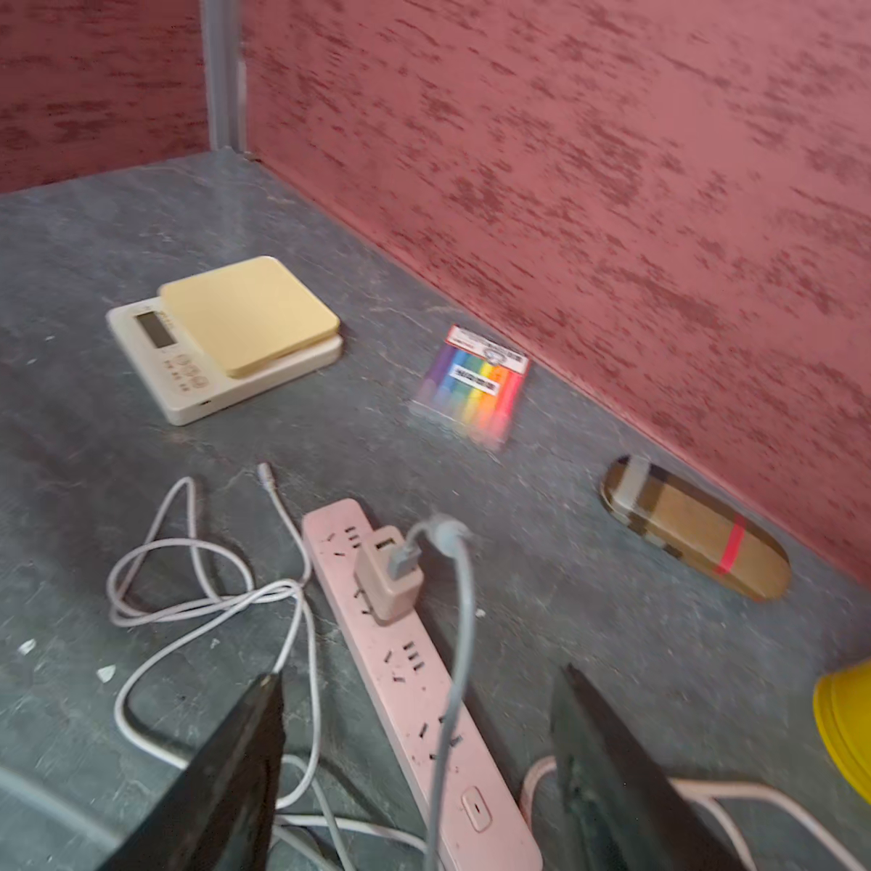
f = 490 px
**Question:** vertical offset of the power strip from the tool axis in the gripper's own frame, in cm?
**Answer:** 20.4 centimetres down

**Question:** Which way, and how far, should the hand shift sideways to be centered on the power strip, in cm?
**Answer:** 4.0 centimetres right

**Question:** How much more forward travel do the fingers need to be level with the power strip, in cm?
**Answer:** about 7.5 centimetres

